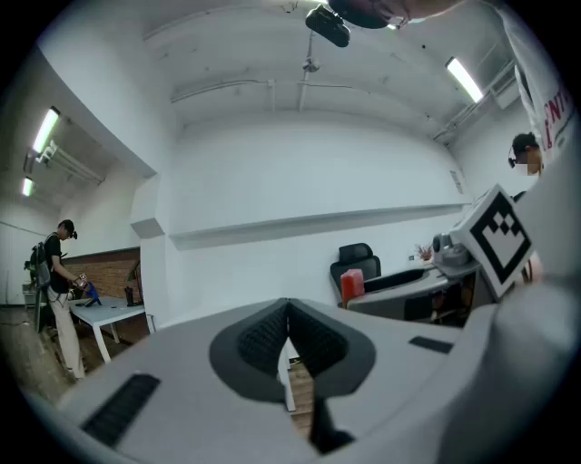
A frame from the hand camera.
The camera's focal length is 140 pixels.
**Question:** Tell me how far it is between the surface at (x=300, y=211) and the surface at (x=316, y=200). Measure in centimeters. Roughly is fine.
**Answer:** Somewhere around 20 cm.

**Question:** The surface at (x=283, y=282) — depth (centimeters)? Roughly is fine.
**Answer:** Looks like 126 cm.

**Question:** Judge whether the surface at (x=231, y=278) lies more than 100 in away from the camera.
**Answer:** no

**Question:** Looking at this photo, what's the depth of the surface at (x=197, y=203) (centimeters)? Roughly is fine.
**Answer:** Somewhere near 119 cm.

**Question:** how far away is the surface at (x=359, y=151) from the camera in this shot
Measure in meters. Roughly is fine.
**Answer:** Looks like 1.49 m.

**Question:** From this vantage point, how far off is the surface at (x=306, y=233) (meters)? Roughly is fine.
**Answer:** About 1.37 m.

